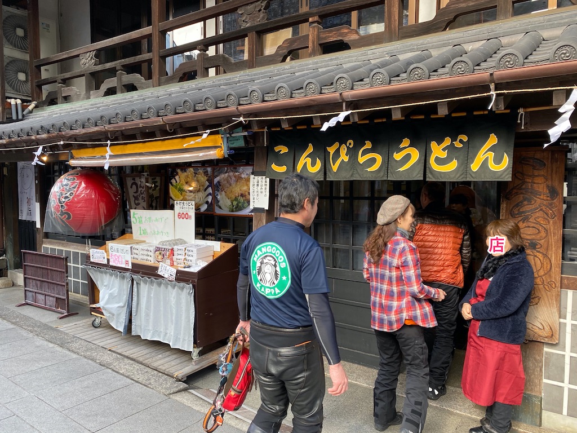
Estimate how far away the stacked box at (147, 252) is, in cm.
685.2
